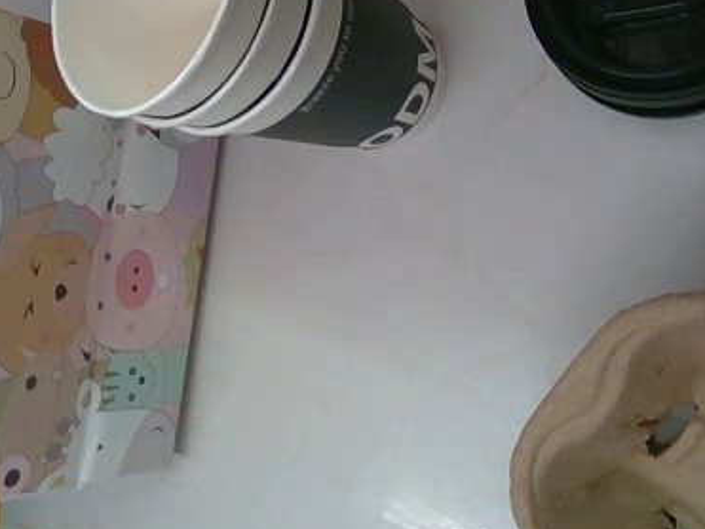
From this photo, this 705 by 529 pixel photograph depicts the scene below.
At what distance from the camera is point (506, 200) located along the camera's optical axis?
305 millimetres

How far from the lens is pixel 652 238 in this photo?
0.891ft

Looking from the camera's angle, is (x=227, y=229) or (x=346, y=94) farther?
(x=227, y=229)

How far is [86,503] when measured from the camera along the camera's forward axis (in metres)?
0.454

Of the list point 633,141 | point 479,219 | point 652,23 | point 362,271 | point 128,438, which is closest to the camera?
point 652,23

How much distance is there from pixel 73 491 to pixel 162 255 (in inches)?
7.20

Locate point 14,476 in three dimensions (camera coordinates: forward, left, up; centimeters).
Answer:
(32.5, 14.5, -9.1)

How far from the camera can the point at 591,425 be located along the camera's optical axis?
8.94 inches

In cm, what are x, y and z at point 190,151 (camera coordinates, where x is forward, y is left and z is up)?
(38.2, 8.3, 5.8)

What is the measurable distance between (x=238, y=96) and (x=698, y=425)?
0.590 ft

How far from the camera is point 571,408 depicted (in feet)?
0.751

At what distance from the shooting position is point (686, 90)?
22.9 centimetres

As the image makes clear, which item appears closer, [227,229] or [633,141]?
[633,141]

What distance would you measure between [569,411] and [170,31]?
19.2cm

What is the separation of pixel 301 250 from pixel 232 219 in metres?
0.050

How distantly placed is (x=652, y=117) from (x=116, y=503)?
35.6cm

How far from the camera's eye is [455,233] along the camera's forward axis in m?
0.318

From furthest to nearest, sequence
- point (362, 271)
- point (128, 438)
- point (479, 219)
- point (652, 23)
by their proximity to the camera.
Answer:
point (128, 438) > point (362, 271) > point (479, 219) > point (652, 23)

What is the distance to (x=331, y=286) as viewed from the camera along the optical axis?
1.165ft

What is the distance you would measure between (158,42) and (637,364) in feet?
0.645

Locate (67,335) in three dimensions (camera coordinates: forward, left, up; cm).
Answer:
(33.6, 12.7, -3.2)

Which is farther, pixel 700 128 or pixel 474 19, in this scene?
pixel 474 19

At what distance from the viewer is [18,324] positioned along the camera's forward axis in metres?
0.315
